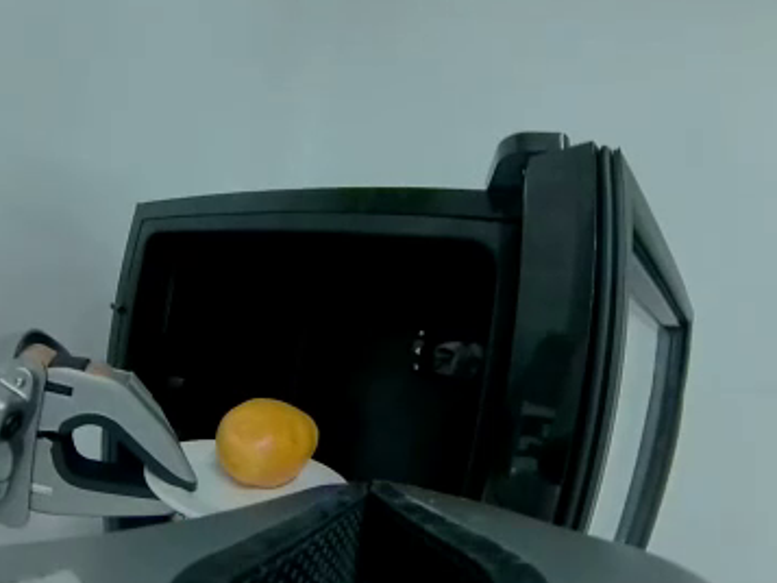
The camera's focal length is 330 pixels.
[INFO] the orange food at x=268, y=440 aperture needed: 6.4 cm.
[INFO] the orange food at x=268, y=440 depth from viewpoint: 21.1 cm.
